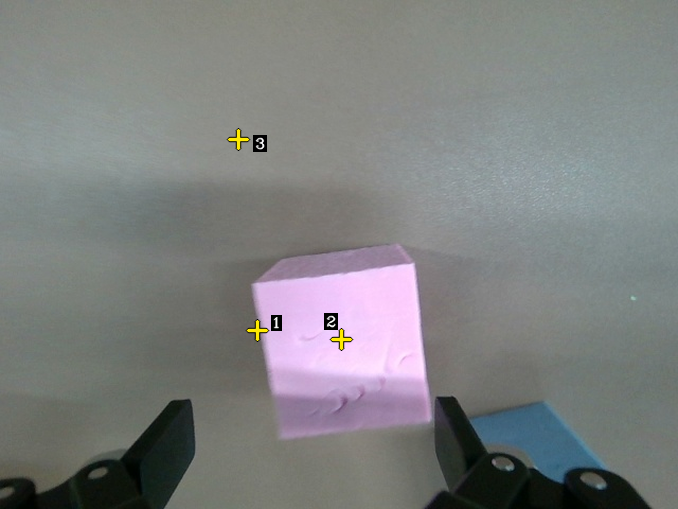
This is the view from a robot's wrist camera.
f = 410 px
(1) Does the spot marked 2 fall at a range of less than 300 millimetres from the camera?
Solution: yes
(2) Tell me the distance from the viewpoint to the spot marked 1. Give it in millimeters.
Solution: 214 millimetres
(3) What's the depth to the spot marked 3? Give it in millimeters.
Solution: 202 millimetres
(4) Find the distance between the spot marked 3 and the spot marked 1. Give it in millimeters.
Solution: 97 millimetres
